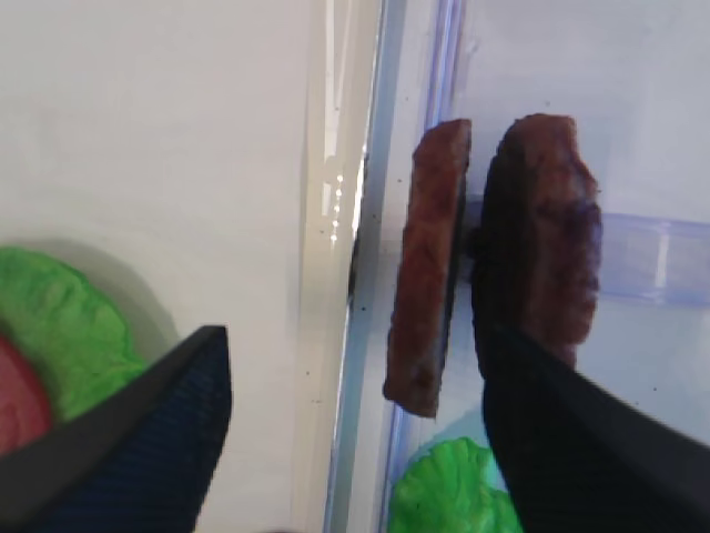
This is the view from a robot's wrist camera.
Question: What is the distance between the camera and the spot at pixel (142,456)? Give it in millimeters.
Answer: approx. 77 mm

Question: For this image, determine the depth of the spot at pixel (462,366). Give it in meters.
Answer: approx. 0.228 m

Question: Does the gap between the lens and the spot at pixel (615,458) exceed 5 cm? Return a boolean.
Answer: true

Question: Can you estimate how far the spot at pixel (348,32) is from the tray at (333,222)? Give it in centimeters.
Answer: approx. 7.4 cm

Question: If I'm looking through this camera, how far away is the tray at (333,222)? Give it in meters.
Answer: approx. 0.220 m

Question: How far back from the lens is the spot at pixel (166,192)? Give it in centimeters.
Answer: approx. 22.0 cm

